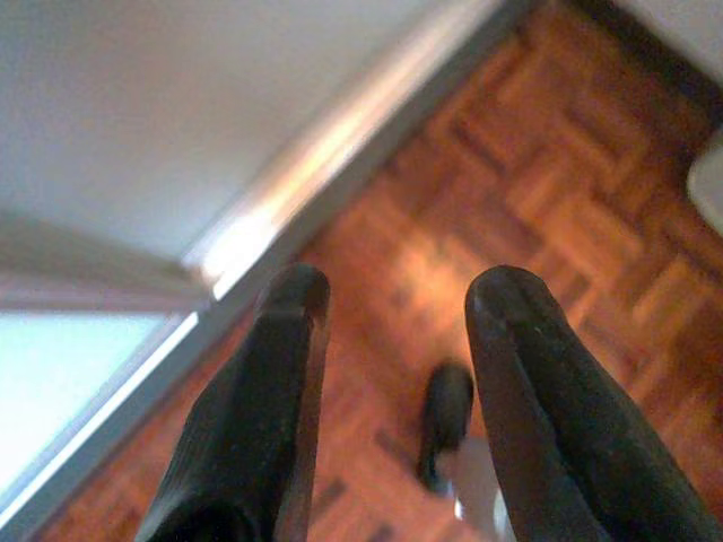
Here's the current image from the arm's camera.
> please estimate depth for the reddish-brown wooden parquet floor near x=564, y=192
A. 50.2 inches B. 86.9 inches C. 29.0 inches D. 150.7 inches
C
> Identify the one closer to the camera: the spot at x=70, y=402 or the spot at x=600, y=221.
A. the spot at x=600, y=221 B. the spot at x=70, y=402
B
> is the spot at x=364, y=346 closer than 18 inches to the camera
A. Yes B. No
B
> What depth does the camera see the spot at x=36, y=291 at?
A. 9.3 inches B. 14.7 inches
B
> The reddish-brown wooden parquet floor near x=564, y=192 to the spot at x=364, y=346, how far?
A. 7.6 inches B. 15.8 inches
B
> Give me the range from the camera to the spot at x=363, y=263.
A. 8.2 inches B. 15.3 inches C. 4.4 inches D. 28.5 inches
D
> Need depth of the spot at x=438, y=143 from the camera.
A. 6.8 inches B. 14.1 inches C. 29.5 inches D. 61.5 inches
C
